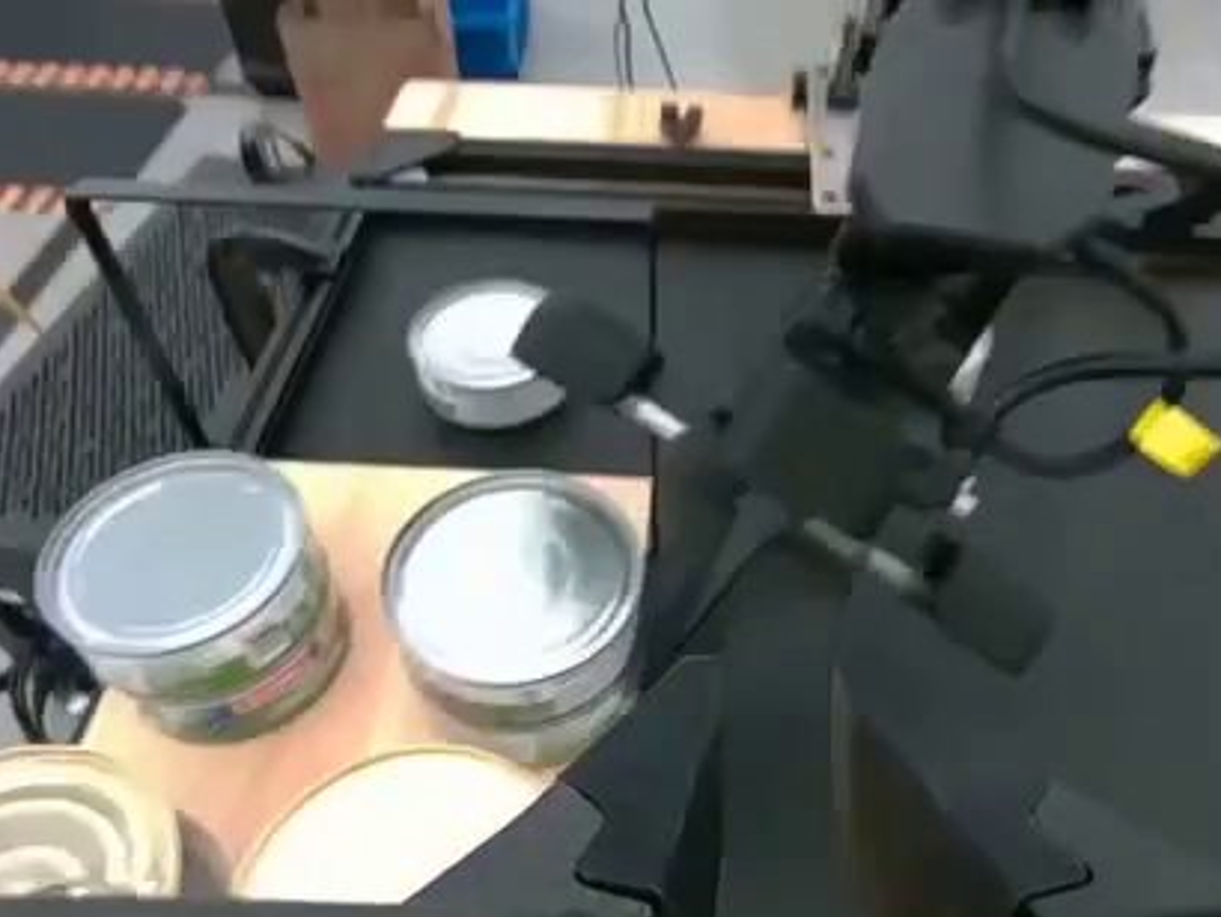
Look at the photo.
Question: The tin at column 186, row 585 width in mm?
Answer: 102 mm

